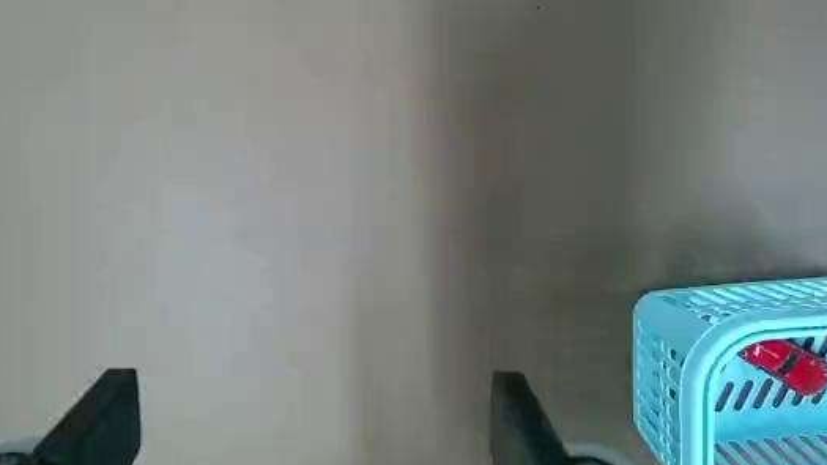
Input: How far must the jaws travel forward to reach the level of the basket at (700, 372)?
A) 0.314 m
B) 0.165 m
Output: A
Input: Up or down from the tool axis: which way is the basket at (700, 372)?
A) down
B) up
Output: A
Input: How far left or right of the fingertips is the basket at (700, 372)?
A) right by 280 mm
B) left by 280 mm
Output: A
